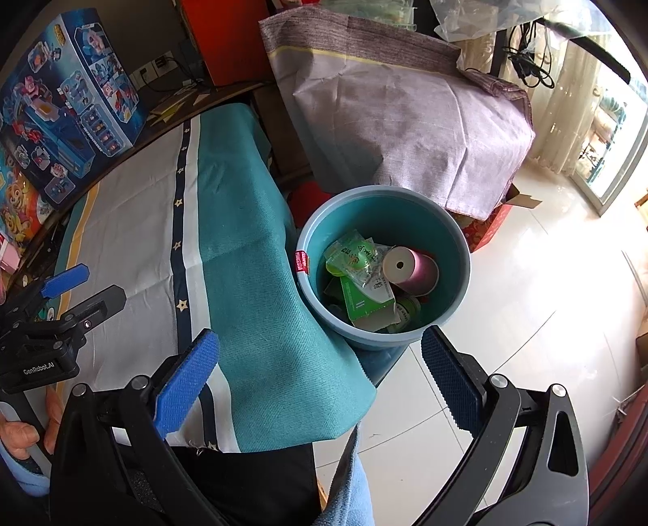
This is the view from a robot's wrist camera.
Prompt: I need to know which is nearer the camera, the surface at (458, 287) or the surface at (386, 384).
Response: the surface at (458, 287)

Prompt: I need to know which is nearer the camera, the surface at (295, 233) or the surface at (331, 328).
Response: the surface at (331, 328)

Prompt: what is distance of the surface at (426, 111) to the camera
In cm, please. A rough figure will do.
Response: 37 cm

Prompt: The surface at (295, 233) from the surface at (386, 384), distance in cm? A rough figure will do.
Response: 49 cm

